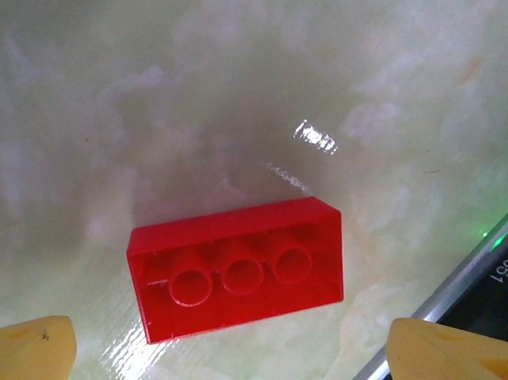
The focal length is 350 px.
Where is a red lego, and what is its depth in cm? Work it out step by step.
Location: (229, 268)
Edges: (134, 287), (341, 242)
Span in pixels = √((341 - 134)² + (287 - 242)²) = 212 px
Physical span ≈ 6.5 cm
Distance = focal length × physical span / span in pixels = 350 × 6.5 / 212 = 10.7 cm
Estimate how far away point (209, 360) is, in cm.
13.7
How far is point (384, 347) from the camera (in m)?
0.154
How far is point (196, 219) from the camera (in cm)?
11.9
